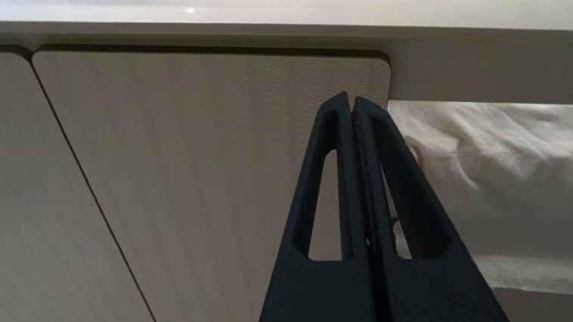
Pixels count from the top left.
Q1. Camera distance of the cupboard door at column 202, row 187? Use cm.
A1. 69.4 cm

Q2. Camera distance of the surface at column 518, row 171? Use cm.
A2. 80.7 cm

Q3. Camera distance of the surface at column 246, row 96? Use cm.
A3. 56.5 cm

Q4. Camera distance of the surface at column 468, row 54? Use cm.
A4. 51.0 cm

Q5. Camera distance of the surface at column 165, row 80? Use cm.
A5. 55.6 cm

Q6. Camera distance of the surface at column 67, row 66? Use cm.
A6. 55.1 cm

